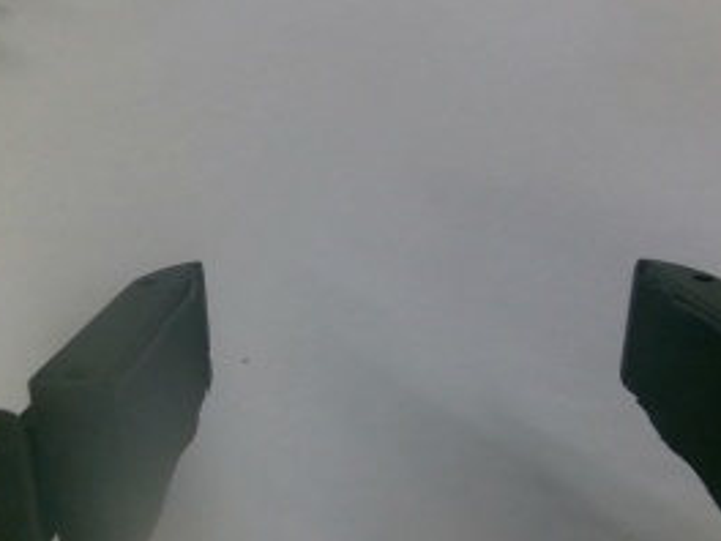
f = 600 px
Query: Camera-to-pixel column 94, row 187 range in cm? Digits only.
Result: 20.2
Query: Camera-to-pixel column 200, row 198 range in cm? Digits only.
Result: 19.3
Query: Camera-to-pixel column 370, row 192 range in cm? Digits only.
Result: 18.5
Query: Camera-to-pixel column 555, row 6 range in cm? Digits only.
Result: 23.1
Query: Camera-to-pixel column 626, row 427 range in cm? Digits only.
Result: 13.4
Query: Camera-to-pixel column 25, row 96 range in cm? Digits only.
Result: 24.0
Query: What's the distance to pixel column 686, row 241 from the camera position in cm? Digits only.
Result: 16.1
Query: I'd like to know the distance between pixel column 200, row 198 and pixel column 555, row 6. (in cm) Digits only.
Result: 15.7
